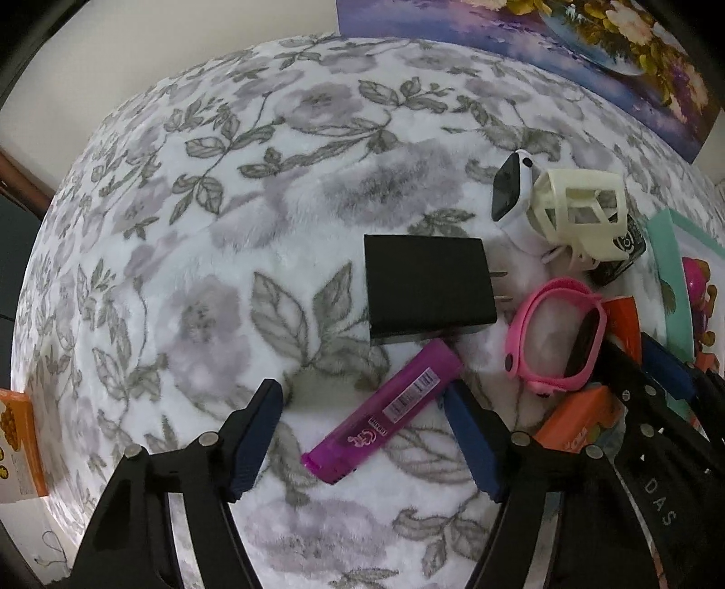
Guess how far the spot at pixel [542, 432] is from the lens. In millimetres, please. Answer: That's 101 mm.
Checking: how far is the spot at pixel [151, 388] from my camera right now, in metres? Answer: Approximately 0.128 m.
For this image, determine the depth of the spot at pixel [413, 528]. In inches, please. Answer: The spot at pixel [413, 528] sits about 4.1 in away.
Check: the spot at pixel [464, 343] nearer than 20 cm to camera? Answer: yes
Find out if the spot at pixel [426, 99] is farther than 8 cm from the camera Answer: yes
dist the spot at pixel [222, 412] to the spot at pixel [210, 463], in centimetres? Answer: Around 7.0 cm.
